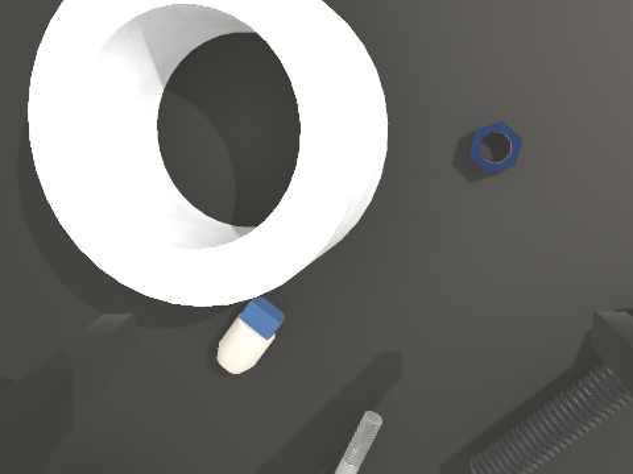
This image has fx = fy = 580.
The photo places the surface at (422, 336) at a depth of 0.223 meters.
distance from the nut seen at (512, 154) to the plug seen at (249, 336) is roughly 0.119 meters
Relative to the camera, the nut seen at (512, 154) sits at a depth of 0.195 meters.
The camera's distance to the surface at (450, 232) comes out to 0.214 meters.
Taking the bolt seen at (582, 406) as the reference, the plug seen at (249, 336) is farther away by 0.031 meters.
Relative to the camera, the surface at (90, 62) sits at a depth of 0.188 meters.
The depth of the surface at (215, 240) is 0.206 meters.
